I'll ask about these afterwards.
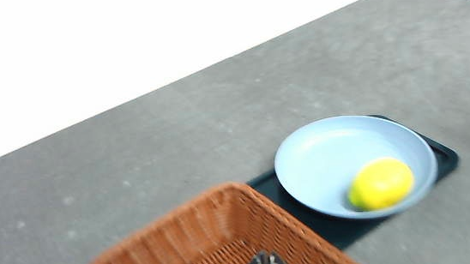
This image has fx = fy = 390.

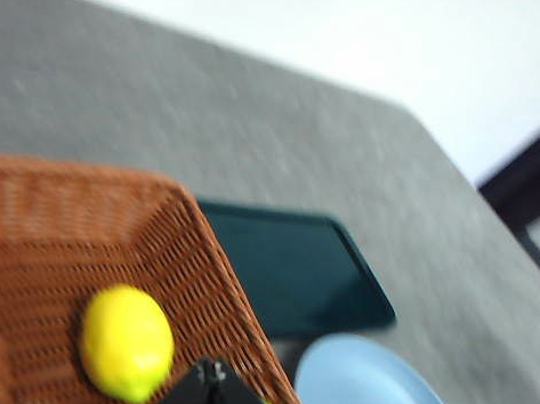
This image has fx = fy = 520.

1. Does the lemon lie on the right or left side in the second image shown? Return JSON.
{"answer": "left"}
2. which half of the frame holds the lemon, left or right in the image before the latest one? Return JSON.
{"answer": "right"}
